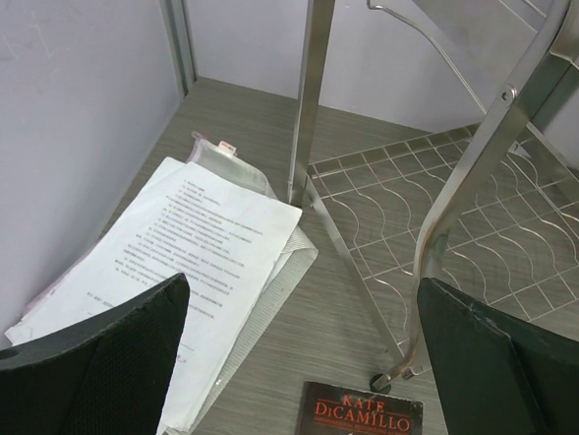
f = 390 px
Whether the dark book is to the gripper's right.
yep

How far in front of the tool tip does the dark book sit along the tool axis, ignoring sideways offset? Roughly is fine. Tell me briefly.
2 cm along the approach axis.

